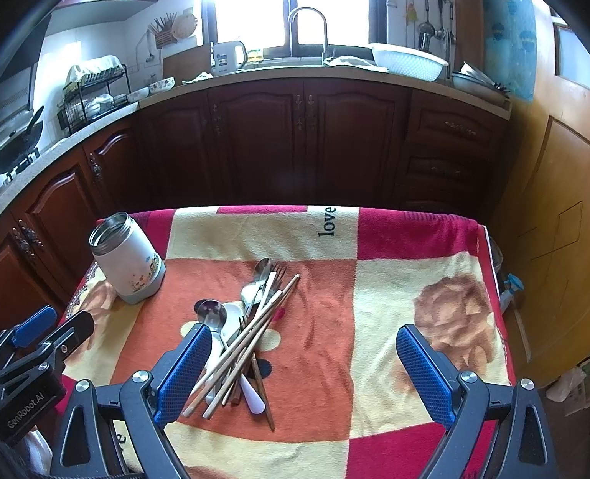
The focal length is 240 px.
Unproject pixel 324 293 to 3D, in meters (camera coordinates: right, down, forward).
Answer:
(0.042, 0.077, 0.330)

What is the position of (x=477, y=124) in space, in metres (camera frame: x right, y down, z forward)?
(0.747, -0.507, 0.679)

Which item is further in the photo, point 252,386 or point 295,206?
point 295,206

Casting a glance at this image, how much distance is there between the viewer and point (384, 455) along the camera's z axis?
15.8 cm

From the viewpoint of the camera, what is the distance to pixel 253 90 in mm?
809

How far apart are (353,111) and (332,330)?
83.8 cm

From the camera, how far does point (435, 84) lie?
2.097 feet

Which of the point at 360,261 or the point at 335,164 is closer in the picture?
the point at 360,261

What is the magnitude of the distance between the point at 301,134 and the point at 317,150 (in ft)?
0.334

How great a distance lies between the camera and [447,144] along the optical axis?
31.02 inches

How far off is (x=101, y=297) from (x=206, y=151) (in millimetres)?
857

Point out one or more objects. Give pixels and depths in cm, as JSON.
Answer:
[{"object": "white spoon", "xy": [252, 400], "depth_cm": 21.3}, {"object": "worktop", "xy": [414, 235], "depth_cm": 36.0}, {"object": "fork", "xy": [277, 275], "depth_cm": 34.7}]

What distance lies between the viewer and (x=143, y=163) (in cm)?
100.3

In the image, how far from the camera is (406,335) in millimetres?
100

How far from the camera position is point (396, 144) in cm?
86.7

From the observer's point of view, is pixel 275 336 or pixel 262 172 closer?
pixel 275 336

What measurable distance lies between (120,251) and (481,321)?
540 mm

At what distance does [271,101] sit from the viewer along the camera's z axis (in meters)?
0.835
